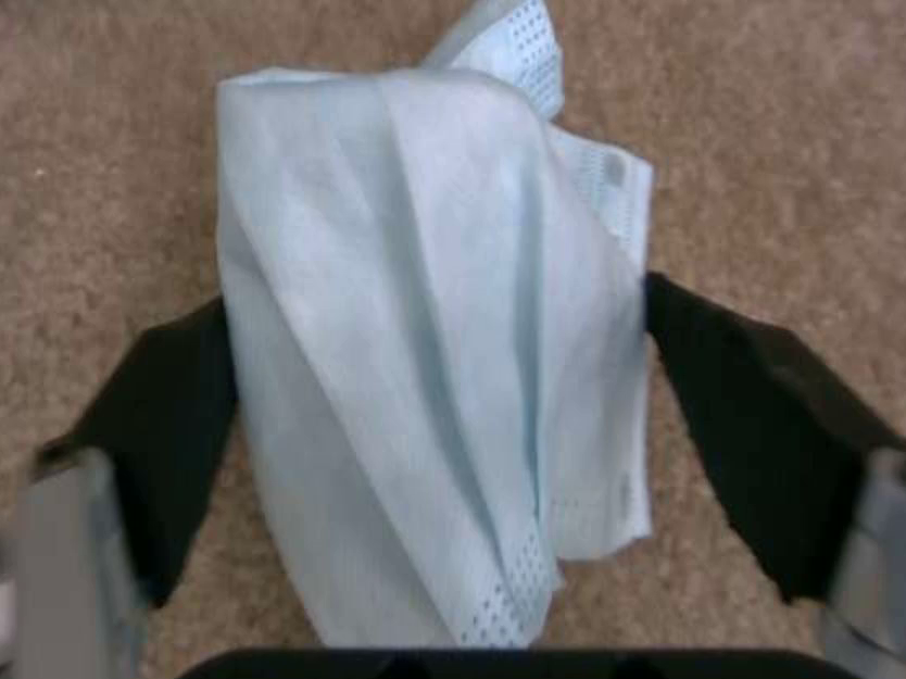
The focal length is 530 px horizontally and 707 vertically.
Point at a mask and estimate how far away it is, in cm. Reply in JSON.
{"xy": [388, 360], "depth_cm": 9.8}
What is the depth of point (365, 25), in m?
0.152
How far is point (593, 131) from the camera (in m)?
0.146
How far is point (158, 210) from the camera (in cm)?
13.5
